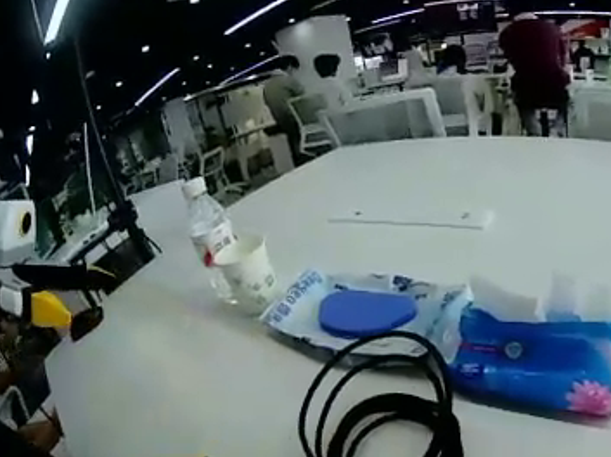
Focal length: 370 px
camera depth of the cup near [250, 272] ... 18 in.
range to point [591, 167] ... 24 in.
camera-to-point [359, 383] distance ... 12 in.
